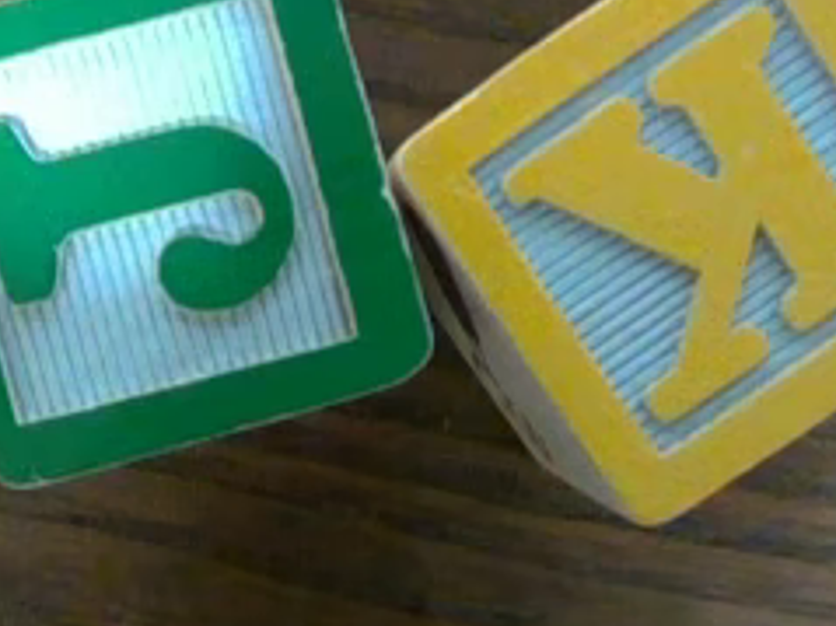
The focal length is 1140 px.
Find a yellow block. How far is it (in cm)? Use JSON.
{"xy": [697, 197], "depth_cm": 7.1}
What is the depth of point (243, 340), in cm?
7.2
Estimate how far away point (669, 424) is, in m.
0.073
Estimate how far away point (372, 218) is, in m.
0.071
